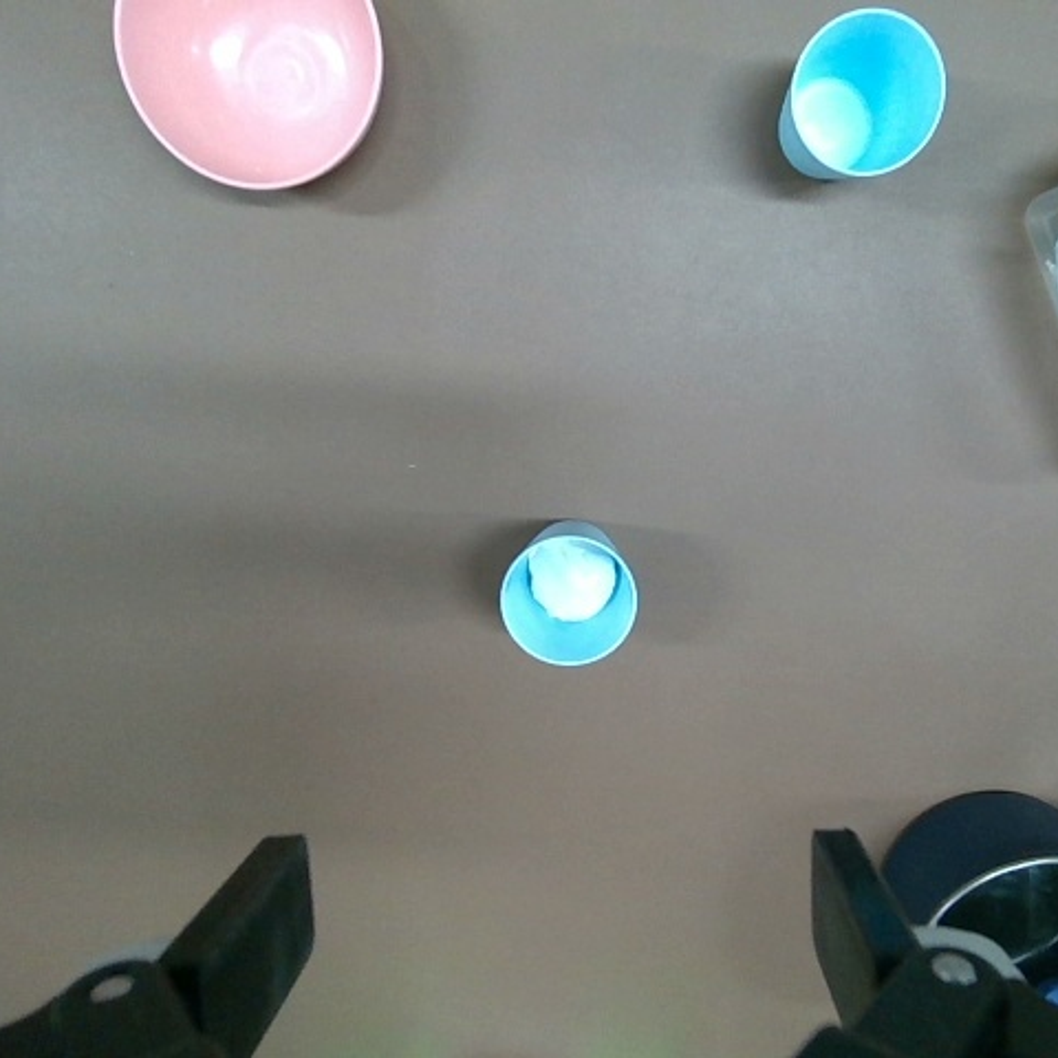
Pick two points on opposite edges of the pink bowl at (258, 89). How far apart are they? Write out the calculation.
True size ≈ 12.7 cm
Edge pixels: (128, 94), (378, 94)
Apparent size = 378 − 128 = 250 px
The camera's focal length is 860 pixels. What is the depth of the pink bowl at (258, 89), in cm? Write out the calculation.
Distance = focal length × true size / apparent size = 860 × 12.7 / 250 = 43.7 cm
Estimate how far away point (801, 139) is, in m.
0.44
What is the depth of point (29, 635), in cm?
56.1
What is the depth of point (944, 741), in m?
0.59
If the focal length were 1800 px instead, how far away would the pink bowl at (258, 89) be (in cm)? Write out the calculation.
Distance = focal length × true size / apparent size = 1800 × 12.7 / 250 = 91.4 cm
